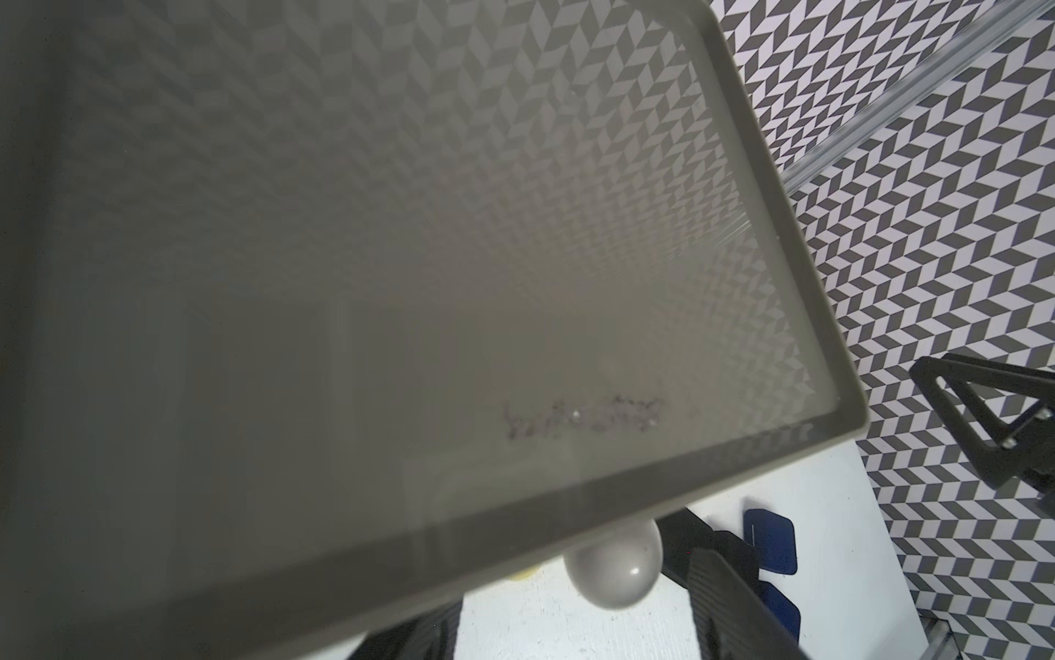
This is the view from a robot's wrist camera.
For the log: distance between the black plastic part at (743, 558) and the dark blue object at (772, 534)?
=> approx. 6.1cm
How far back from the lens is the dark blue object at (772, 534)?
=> approx. 39.3cm
